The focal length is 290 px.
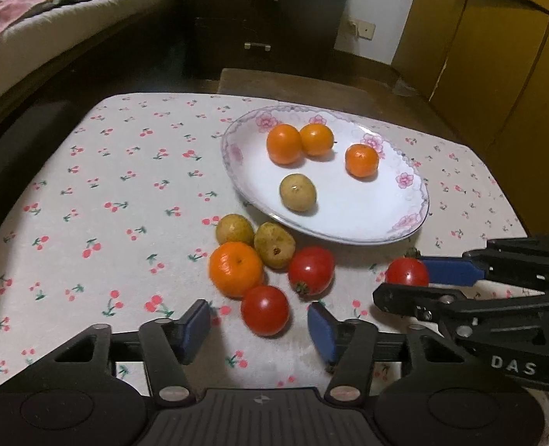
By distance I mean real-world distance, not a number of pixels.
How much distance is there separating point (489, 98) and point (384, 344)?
1005 millimetres

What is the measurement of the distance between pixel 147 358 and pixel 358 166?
0.237 meters

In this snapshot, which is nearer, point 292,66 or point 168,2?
point 168,2

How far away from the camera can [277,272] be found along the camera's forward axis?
0.632 feet

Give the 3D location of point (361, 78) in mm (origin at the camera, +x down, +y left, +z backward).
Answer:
(-752, -453, -1324)

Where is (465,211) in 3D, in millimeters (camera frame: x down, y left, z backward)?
(-17, -224, -287)

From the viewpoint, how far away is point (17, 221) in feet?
0.551

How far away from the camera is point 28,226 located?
16.8 centimetres

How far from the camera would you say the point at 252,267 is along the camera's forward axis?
6.62 inches

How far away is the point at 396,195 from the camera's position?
0.255 metres

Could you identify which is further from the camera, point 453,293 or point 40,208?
point 40,208

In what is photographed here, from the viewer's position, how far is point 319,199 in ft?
0.786

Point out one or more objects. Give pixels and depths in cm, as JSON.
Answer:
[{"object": "plate", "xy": [413, 217], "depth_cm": 21.5}]

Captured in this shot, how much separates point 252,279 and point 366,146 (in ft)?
0.569

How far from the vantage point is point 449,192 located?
305 mm

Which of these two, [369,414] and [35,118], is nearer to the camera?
[369,414]

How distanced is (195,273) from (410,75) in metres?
1.395

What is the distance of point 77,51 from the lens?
0.278 meters
